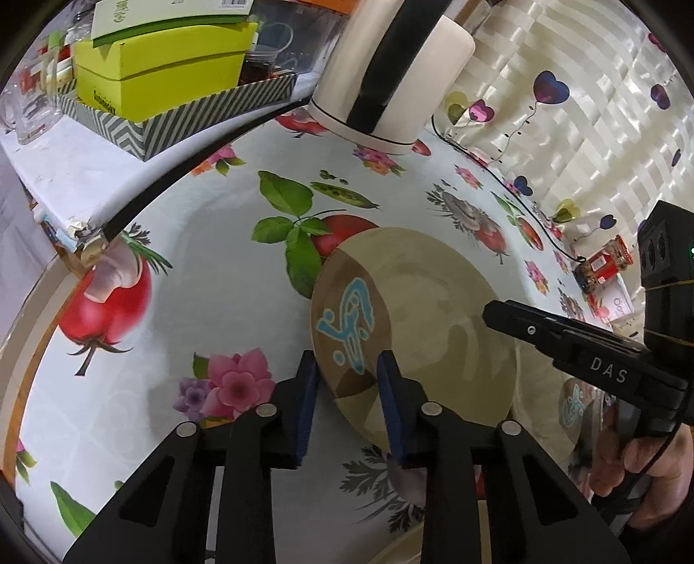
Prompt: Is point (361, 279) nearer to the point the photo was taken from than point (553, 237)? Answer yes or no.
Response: Yes

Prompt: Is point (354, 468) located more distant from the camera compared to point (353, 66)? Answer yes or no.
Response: No

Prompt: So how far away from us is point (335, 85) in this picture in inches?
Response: I'd say 8.6 in.

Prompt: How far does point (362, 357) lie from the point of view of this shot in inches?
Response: I'd estimate 4.9 in.

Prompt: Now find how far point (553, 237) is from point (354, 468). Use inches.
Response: It comes to 22.4 in.

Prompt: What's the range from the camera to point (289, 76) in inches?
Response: 9.3 in from the camera.

